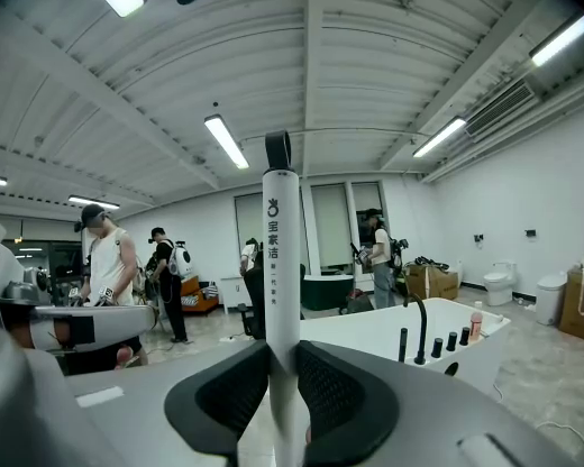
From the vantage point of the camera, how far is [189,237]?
3.495 m

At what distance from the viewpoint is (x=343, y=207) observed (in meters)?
3.628

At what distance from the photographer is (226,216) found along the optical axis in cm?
354.3

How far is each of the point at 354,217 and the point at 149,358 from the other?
4.114m

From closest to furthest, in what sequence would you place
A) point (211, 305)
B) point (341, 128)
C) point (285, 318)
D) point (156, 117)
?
1. point (285, 318)
2. point (156, 117)
3. point (341, 128)
4. point (211, 305)

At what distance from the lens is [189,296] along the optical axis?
113.99 inches

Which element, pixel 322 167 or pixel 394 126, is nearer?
pixel 394 126

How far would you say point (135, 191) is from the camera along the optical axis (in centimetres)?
284.2

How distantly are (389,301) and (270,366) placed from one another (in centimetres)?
232.2

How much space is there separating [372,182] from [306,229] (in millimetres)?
1880

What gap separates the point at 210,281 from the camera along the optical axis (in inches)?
132.32

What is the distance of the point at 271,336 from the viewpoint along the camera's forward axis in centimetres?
8.8

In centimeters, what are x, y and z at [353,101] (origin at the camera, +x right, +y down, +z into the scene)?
(75.7, -164.4, 180.1)

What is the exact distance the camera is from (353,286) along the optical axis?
283.8 cm

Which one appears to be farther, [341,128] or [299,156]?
[299,156]

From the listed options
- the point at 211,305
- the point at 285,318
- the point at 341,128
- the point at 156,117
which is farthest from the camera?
the point at 211,305

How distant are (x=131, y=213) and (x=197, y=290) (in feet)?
9.550

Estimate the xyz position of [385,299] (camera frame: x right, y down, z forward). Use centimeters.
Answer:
(119.4, 80.1, 189.0)

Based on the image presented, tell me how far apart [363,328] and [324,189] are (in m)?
3.167

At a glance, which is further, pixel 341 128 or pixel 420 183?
pixel 420 183

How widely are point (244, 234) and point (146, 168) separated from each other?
229.2cm

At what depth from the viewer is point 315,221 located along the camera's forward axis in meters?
3.555

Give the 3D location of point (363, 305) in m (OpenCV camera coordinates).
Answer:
(0.925, 0.909, 1.962)
